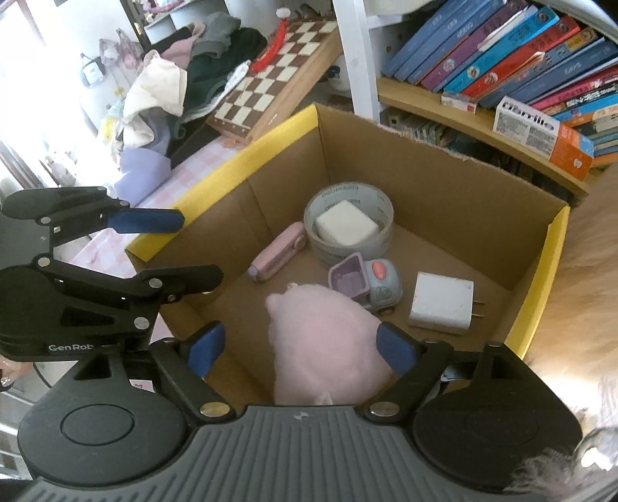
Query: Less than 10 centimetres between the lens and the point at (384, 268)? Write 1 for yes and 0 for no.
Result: 0
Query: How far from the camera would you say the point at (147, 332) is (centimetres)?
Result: Looks like 11.2 centimetres.
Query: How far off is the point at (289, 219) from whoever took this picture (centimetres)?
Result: About 30.6 centimetres from the camera.
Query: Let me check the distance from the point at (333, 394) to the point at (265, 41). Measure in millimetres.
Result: It's about 675 millimetres.
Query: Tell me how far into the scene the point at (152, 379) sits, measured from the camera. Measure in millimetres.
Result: Estimated at 79 millimetres.
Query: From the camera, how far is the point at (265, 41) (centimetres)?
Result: I'd estimate 51.0 centimetres.
